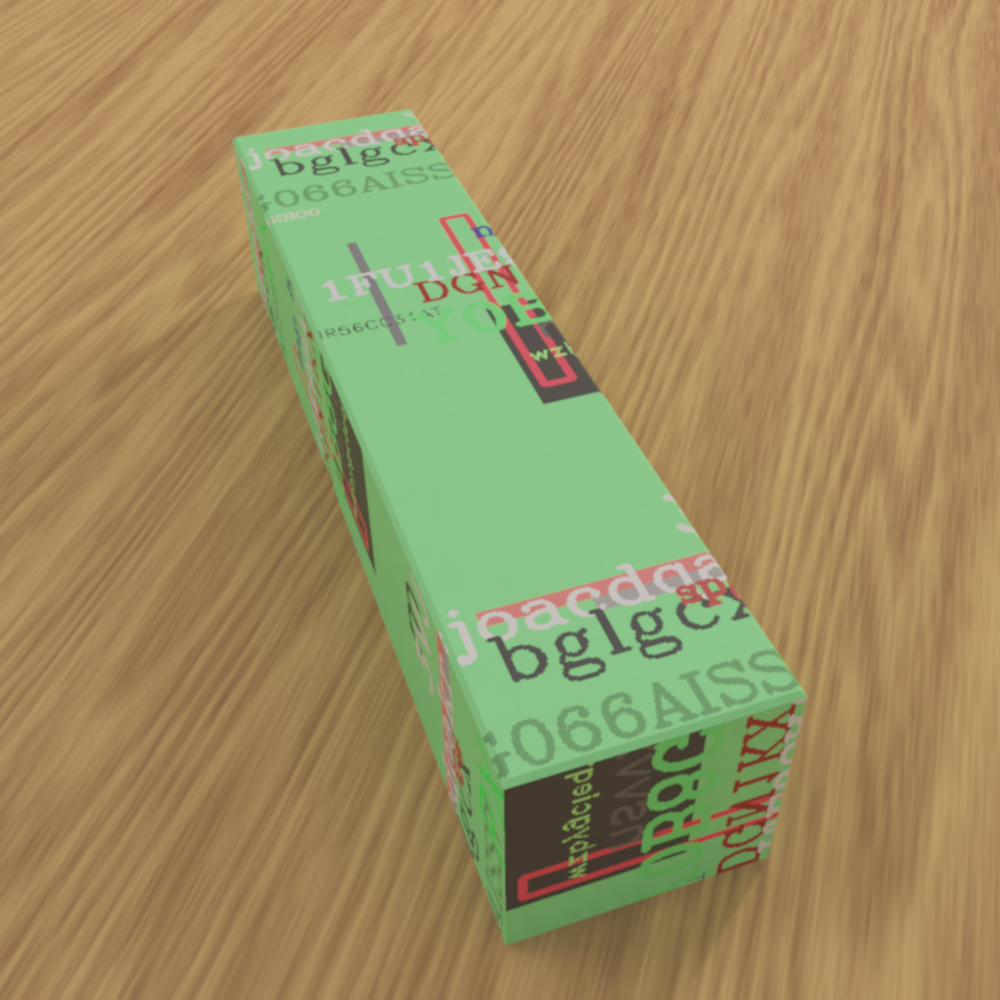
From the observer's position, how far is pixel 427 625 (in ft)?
0.569

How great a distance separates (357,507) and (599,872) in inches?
3.10

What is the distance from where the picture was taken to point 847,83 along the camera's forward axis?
15.00 inches

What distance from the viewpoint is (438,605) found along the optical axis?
16.9cm

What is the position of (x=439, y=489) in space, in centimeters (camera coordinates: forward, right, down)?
(18.6, -0.9, -0.2)

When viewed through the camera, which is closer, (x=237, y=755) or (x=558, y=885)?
(x=558, y=885)

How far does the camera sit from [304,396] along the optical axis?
25.6 centimetres

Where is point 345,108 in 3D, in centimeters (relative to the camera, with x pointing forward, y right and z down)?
(37.2, -4.7, -11.8)

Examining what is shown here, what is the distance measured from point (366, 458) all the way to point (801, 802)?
86 mm

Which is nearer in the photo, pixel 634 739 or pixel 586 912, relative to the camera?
pixel 634 739

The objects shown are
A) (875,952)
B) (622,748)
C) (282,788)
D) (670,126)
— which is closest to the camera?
(622,748)

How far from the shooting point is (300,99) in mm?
377

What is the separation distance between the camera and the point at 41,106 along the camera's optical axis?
14.77 inches

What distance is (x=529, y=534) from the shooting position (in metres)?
0.179

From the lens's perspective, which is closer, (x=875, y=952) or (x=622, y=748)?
(x=622, y=748)

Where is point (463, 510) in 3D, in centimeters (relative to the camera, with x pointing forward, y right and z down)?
(18.3, -0.5, 0.2)

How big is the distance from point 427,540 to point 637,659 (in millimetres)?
36

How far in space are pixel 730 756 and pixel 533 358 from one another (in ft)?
0.262

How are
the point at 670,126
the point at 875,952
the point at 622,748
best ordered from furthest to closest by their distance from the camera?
the point at 670,126 > the point at 875,952 > the point at 622,748

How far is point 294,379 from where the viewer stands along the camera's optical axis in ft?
0.876

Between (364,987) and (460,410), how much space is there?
8.8 cm

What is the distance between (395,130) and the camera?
0.899ft

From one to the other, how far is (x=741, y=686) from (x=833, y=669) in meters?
0.059
